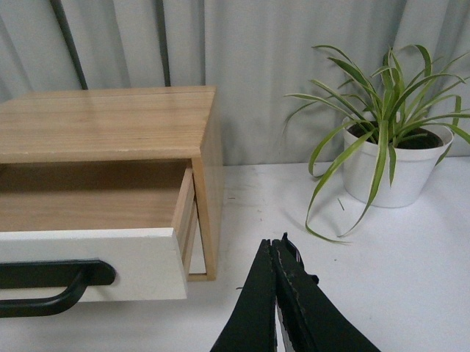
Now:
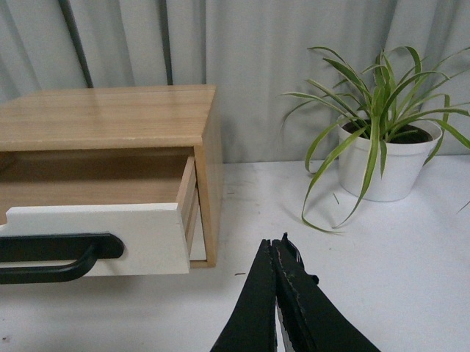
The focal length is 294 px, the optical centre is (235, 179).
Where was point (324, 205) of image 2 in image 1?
[328, 212]
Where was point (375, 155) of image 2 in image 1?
[383, 161]
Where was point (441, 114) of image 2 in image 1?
[452, 118]
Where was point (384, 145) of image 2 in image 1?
[393, 151]
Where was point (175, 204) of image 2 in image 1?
[171, 230]
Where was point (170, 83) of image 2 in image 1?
[168, 84]
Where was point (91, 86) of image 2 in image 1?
[85, 87]
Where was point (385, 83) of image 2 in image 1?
[394, 85]
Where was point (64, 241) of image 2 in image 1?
[51, 268]
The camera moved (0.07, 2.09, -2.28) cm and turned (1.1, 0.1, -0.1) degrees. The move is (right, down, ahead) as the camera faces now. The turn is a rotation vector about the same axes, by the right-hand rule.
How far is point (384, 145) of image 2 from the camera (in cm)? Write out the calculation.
Same point in image 1: (393, 151)
Lens distortion: small
Without the rotation = (393, 151) rotated by (-1.1, -0.1, 0.1) degrees = (392, 157)
Disparity in y = 157 - 145 = 12 px
Pixels from centre = 157 - 179 = -22 px
Depth = (focal length * move down - pixels from centre * move ahead) / disparity = (294 * 2.09 - (-22) * (-2.28)) / 12 = (614.46 - 50.16) / 12 = 564.3 / 12 = 47.0 cm
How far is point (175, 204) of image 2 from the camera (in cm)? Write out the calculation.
Same point in image 1: (171, 230)
Lens distortion: small
Without the rotation = (171, 230) rotated by (-1.1, -0.1, 0.1) degrees = (170, 236)
Disparity in y = 236 - 204 = 32 px
Pixels from centre = 236 - 179 = 57 px
Depth = (focal length * move down - pixels from centre * move ahead) / disparity = (294 * 2.09 - 57 * (-2.28)) / 32 = (614.46 - (-129.96)) / 32 = 744.42 / 32 = 23.3 cm
